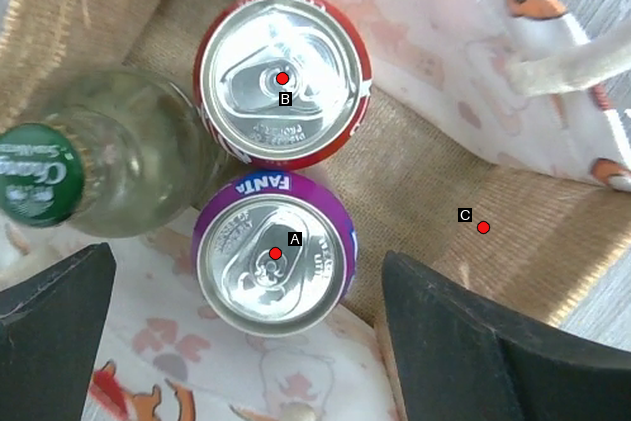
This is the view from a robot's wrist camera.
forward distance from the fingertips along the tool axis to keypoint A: 1.6 cm
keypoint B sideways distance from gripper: right: 1.2 cm
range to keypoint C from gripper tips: 12.2 cm
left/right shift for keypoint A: right: 1.0 cm
